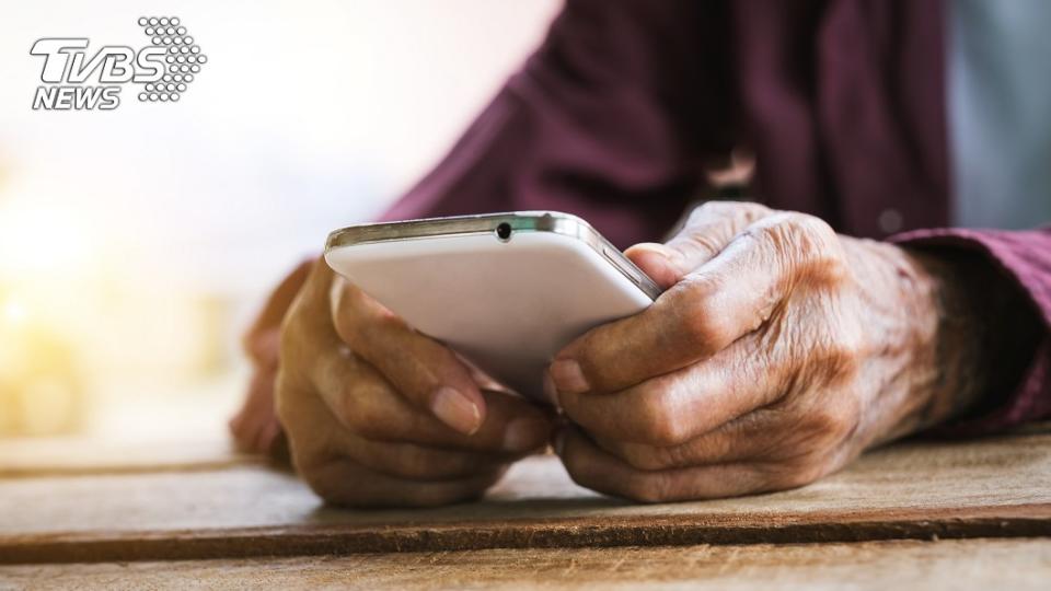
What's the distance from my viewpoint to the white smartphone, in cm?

~35.5 cm

